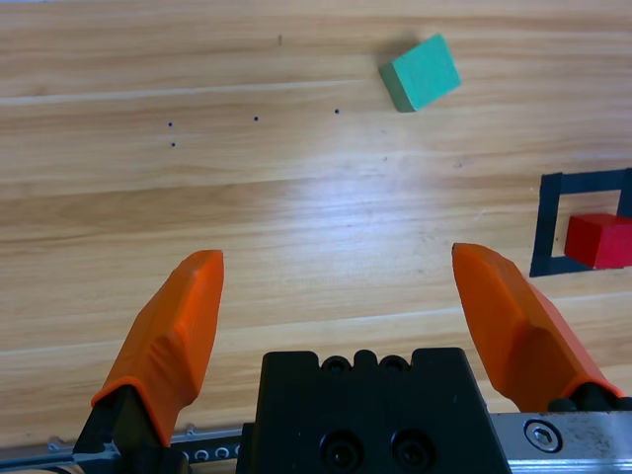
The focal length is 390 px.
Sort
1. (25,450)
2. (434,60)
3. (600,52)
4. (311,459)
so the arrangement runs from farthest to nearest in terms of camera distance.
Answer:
(25,450), (600,52), (434,60), (311,459)

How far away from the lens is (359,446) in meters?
0.064

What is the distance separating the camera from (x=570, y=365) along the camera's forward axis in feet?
0.274

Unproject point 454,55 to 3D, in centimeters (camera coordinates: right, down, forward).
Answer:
(11.5, -15.2, 31.8)

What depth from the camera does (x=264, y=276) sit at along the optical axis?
0.360m

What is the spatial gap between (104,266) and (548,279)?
426 mm

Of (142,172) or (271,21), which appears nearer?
(271,21)

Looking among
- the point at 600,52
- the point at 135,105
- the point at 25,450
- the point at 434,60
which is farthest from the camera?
the point at 25,450

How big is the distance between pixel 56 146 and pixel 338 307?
0.279m

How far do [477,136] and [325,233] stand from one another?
6.25 inches

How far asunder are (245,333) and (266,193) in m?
0.139

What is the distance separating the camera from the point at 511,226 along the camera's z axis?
368mm

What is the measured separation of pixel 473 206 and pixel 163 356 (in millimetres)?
329

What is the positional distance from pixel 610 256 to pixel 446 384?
0.355 meters

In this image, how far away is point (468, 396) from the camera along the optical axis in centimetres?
7.1

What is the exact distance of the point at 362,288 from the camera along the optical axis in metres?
0.373

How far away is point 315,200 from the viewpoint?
1.127 ft

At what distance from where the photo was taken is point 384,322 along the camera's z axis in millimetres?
387

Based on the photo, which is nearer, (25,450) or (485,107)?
(485,107)

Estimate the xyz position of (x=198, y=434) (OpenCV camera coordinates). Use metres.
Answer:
(-0.121, 0.203, 0.403)

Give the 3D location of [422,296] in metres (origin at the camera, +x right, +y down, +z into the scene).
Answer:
(0.105, 0.056, 0.382)

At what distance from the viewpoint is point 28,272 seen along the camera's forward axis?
0.339 metres
